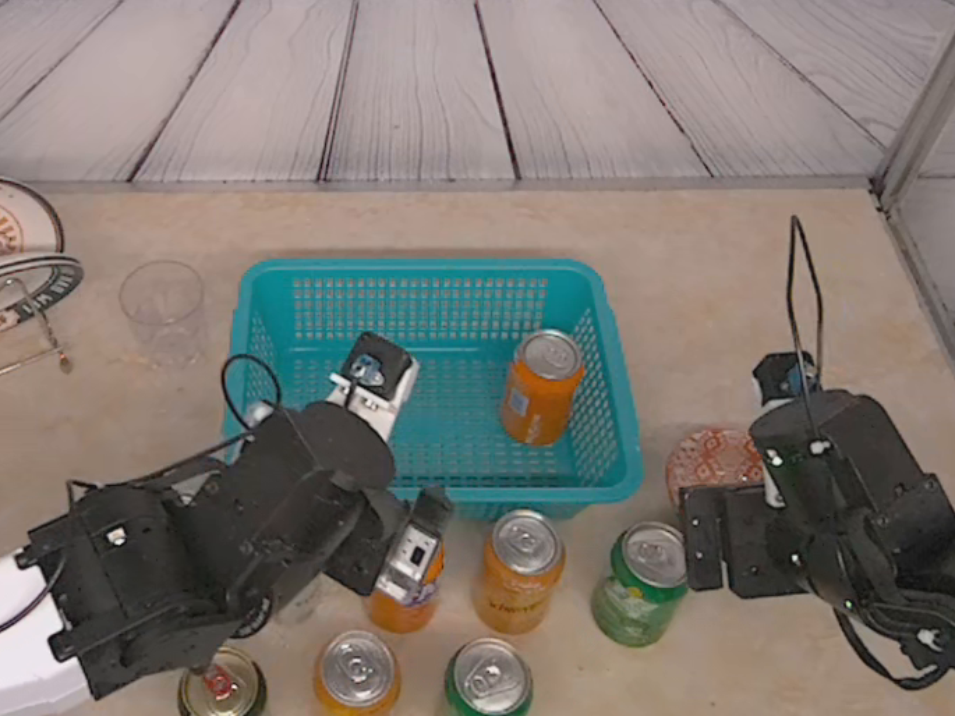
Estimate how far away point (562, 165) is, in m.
1.25
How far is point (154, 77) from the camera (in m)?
1.15
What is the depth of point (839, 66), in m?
1.15
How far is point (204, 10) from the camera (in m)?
1.08
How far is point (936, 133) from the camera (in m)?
1.18
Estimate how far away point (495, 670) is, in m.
0.76
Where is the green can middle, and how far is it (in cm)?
(637, 598), 81.6 cm
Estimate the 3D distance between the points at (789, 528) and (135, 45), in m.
0.79
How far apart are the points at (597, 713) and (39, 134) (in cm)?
84.1
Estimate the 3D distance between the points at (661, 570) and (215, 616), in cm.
45.0
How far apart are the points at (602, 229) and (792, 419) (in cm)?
64.7
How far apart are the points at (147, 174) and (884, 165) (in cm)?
87.5
